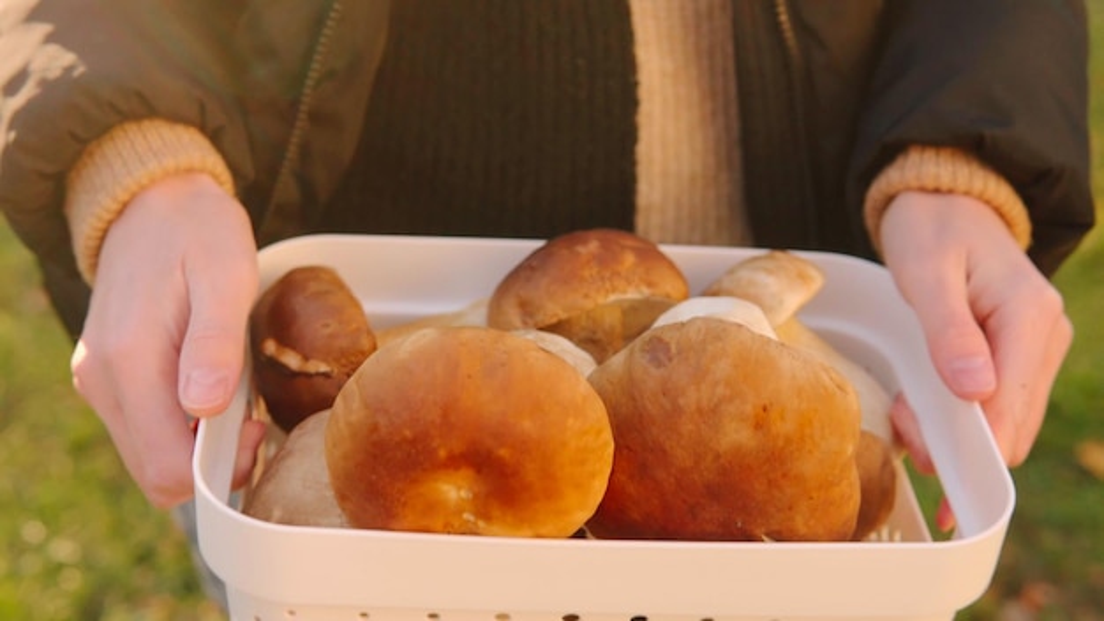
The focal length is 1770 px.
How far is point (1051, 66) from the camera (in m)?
0.85
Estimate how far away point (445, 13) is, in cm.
87.6
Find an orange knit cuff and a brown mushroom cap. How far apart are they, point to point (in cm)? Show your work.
Orange knit cuff: at (129, 177), depth ≈ 76.2 cm
Brown mushroom cap: at (468, 436), depth ≈ 58.6 cm
Gap in the image plane ≈ 18.3 cm
Depth gap = 76.2 − 58.6 = 17.6 cm
Distance = √(gap in the image plane² + depth gap²) = √(18.3² + 17.6²) = 25.4 cm
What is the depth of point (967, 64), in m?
0.84
